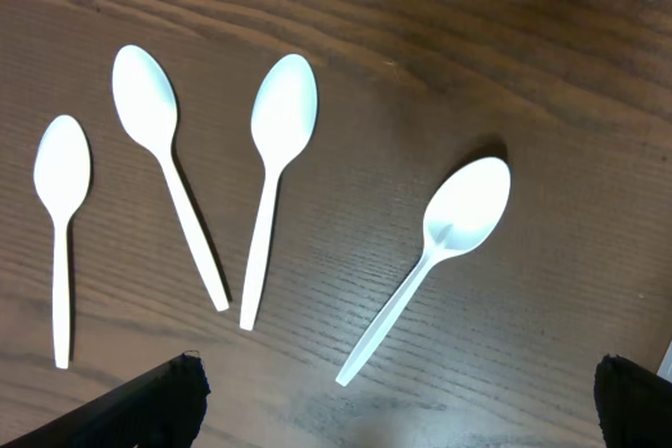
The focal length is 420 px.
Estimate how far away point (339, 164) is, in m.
0.24
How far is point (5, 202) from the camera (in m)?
0.27
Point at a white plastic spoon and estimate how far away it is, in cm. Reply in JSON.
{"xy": [467, 204], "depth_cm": 22.8}
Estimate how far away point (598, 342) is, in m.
0.24
